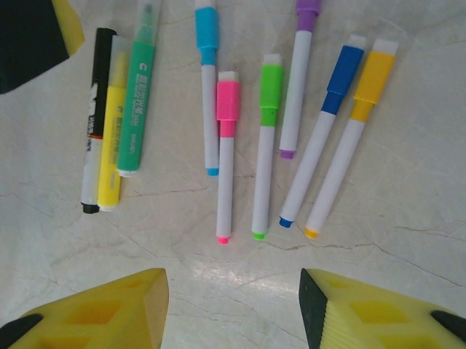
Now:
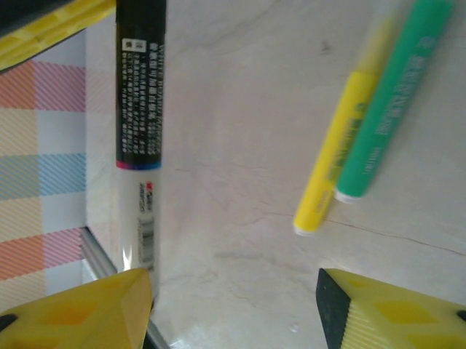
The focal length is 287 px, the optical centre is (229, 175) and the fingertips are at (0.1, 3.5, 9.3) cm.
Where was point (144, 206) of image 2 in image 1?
out of view
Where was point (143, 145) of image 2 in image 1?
out of view
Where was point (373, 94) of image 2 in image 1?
[125, 99]
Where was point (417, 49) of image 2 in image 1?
[140, 70]
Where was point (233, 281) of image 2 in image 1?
[71, 280]
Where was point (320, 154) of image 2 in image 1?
[102, 146]
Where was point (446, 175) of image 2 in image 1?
[176, 145]
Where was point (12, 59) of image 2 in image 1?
out of view
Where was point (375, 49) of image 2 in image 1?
[120, 71]
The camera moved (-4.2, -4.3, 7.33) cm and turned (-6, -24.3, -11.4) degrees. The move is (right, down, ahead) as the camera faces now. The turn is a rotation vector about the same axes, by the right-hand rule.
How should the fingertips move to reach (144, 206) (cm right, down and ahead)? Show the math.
In image 1: out of view, so can't triangulate
Estimated depth ≈ 9.9 cm
Right of the camera = (x − centre x) × depth / focal length = (144 − 229) × 9.9 / 287 = -2.9 cm
Down from the camera = (y − centre y) × depth / focal length = (206 − 175) × 9.9 / 287 = 1.1 cm
Offset = (right, down, depth) − fingertips = (-2.9, 1.1, 9.9) − (0.1, 3.5, 9.3) = (-3.0, -2.4, 0.6) cm
Between the fingers? no
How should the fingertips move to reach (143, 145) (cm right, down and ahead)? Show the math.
In image 1: out of view, so can't triangulate
Estimated depth ≈ 9.2 cm
Right of the camera = (x − centre x) × depth / focal length = (143 − 229) × 9.2 / 287 = -2.8 cm
Down from the camera = (y − centre y) × depth / focal length = (145 − 175) × 9.2 / 287 = -1.0 cm
Offset = (right, down, depth) − fingertips = (-2.8, -1.0, 9.2) − (0.1, 3.5, 9.3) = (-2.9, -4.5, -0.1) cm
Between the fingers? no
